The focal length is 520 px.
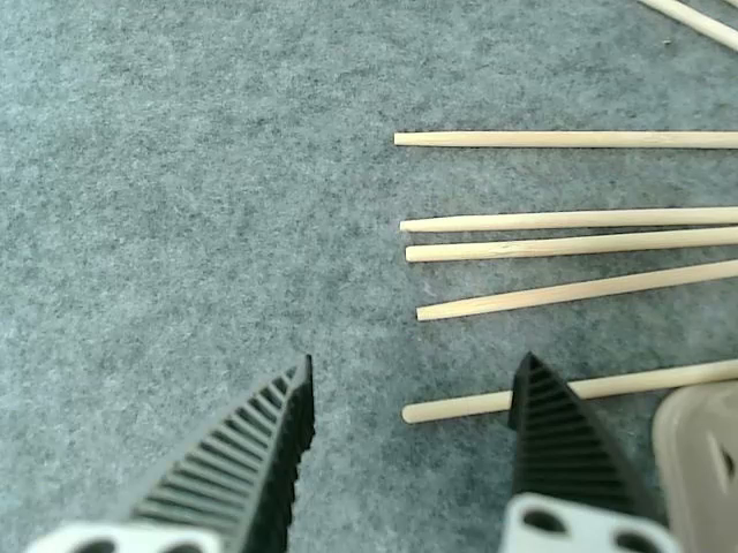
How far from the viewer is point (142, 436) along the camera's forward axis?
15.0cm

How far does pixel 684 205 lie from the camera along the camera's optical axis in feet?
0.544

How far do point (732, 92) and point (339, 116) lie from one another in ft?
0.430

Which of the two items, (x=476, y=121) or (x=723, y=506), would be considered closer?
(x=723, y=506)

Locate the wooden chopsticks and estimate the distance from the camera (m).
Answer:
(552, 220), 0.163 m

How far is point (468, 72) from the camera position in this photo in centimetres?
17.7

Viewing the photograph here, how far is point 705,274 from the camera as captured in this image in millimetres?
161

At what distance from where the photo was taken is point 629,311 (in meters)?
0.159

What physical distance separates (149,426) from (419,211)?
10.2 centimetres

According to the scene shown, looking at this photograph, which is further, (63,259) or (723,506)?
(63,259)

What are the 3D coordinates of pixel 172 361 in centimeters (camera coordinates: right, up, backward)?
(-5.5, -2.7, -15.6)

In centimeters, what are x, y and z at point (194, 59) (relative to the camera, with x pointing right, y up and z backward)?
(-5.7, 7.3, -18.3)

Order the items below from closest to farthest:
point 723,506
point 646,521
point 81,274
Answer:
1. point 646,521
2. point 723,506
3. point 81,274

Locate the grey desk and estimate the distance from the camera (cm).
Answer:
[172, 174], 17.2 cm

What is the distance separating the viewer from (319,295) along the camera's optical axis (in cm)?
16.0

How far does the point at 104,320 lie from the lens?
0.523 ft

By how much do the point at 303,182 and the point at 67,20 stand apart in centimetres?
10.7

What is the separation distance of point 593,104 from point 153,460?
0.174m

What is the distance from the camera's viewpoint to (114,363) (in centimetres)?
15.6
